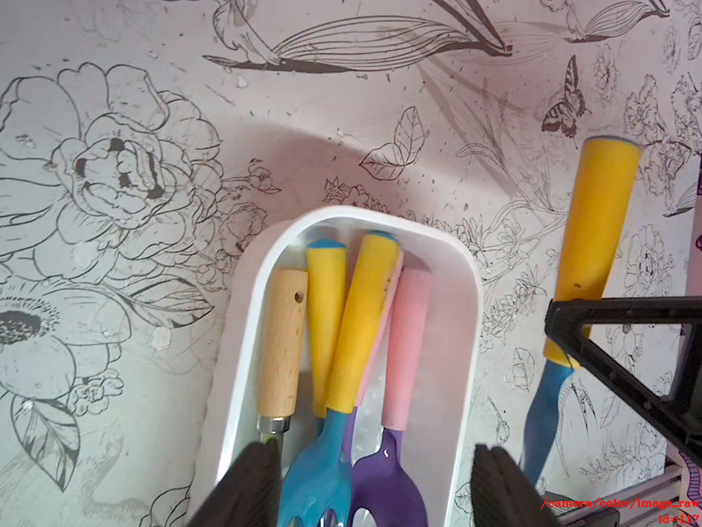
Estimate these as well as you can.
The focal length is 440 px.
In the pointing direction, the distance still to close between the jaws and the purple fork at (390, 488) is 0.123 m.
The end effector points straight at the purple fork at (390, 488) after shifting 0.008 m right and 0.192 m down.
